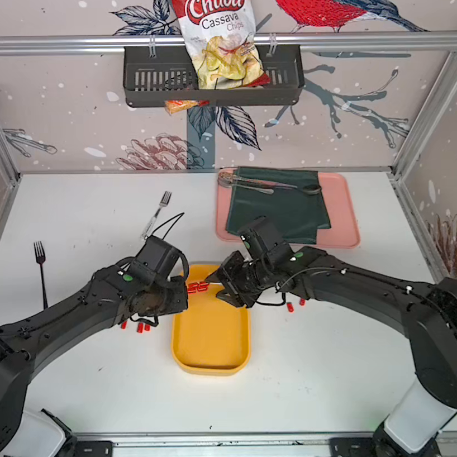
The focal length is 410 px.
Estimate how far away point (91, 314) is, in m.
0.545
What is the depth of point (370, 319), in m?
0.563
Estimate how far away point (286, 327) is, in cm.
92.7
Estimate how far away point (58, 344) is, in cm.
49.4
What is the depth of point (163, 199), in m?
1.163
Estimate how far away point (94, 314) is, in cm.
54.7
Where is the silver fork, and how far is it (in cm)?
(165, 200), 115.8 cm
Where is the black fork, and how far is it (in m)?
(38, 247), 1.051 m
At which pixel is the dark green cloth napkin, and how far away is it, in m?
(260, 199), 1.168 m
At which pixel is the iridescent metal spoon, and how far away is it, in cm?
(229, 180), 120.5 cm
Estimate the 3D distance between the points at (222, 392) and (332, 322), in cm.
30.4
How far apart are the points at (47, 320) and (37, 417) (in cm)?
17.6
